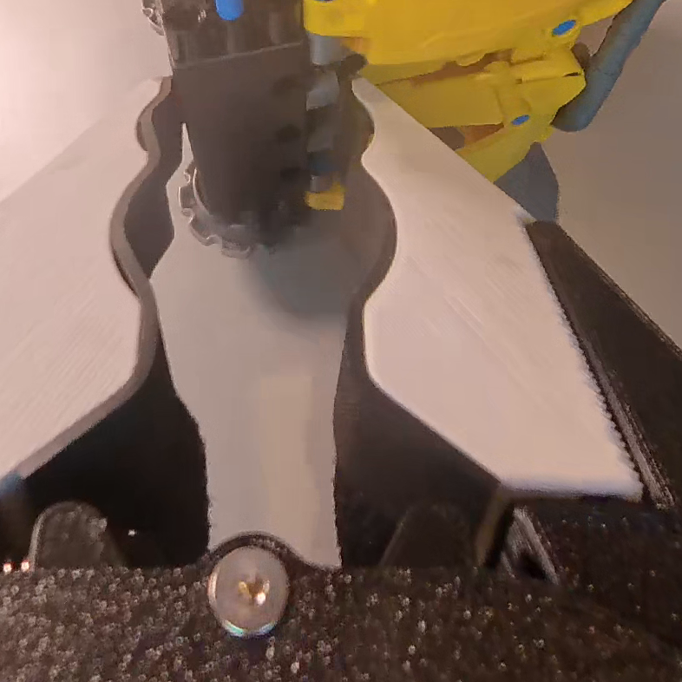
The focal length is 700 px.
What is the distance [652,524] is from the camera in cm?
7.0

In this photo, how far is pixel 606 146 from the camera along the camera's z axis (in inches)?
8.30

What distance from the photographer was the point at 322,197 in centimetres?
15.7

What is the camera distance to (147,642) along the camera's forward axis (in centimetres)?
5.6

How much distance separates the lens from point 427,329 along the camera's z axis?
0.083m

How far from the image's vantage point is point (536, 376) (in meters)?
0.080

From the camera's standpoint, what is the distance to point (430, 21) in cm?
11.5

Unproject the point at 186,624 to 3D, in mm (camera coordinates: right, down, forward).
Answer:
(-12, 19, 57)

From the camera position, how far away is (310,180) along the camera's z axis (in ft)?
0.495

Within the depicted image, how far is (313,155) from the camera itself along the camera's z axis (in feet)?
0.471

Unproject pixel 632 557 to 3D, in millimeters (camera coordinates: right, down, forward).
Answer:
(24, 16, 68)
